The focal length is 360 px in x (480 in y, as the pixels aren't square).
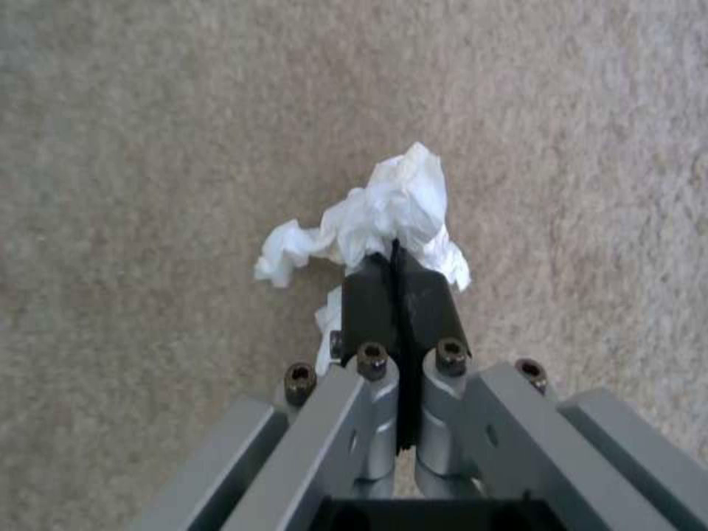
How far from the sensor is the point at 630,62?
14.6cm
